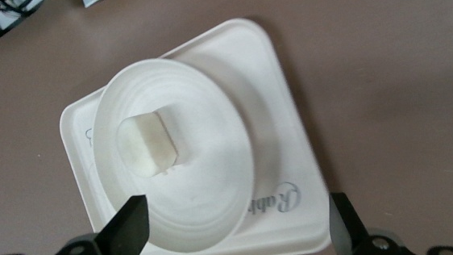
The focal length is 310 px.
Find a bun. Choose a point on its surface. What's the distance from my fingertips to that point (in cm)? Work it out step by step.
Where the fingertips would meet: pixel (239, 199), depth ~ 16.4 cm
Bun: pixel (149, 145), depth ~ 29.7 cm
Forward = object depth - fingertip depth = 29.7 - 16.4 = 13.3 cm
Right of the fingertips ~ -9.5 cm
Down from the fingertips ~ -0.3 cm
Total distance = sqrt(forward**2 + right**2 + down**2) = sqrt(13.3**2 + (-9.5)**2 + (-0.3)**2) = 16.3 cm
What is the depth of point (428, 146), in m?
0.24
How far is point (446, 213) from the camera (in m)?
0.24
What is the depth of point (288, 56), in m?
0.28
